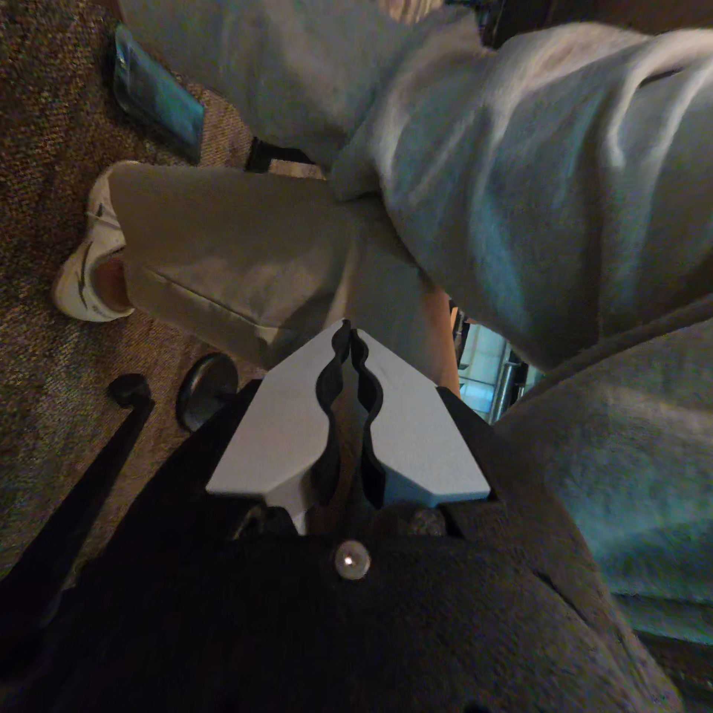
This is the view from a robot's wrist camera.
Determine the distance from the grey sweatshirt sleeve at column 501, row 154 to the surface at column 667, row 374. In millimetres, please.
113 mm.

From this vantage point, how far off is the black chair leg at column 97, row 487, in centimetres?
44.5 cm.

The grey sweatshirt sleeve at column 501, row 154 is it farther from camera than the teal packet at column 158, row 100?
No.

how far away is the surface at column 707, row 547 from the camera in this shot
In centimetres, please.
9.6 cm.

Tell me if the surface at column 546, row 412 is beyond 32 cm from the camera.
No.

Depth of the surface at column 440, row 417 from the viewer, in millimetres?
83 mm.

